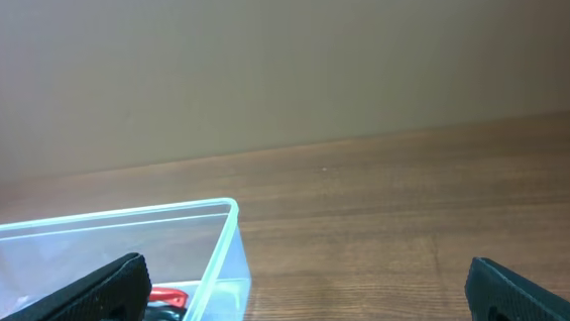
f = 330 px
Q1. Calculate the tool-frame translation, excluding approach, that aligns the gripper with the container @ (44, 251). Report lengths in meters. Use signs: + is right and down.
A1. (-0.291, 0.178)

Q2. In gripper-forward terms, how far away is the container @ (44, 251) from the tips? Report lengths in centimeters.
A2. 20.5

